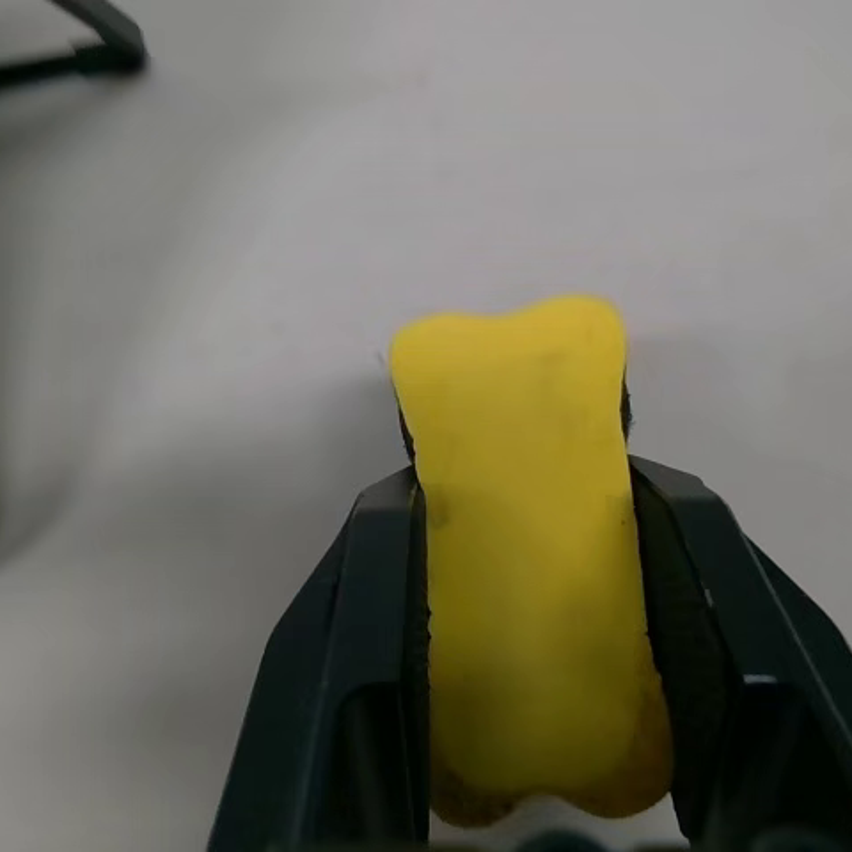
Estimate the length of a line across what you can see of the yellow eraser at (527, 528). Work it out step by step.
Physical size ≈ 6.2 cm
Endpoints: (505, 314), (556, 796)
Size in the image = √((556 - 505)² + (796 - 314)²) = 485 px
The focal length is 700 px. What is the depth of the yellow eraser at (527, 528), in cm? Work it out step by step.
Distance = focal length × physical size / size in the image = 700 × 6.2 / 485 = 8.9 cm
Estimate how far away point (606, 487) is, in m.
0.09
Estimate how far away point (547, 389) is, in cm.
9.6
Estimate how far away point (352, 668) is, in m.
0.06
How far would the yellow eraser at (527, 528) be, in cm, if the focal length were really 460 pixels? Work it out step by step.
Distance = focal length × physical size / size in the image = 460 × 6.2 / 485 = 5.9 cm
